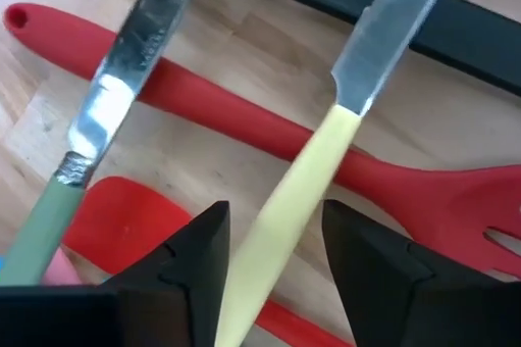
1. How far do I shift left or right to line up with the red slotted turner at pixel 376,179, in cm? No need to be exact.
3 cm right.
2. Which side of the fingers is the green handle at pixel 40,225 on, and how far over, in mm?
Approximately 81 mm left.
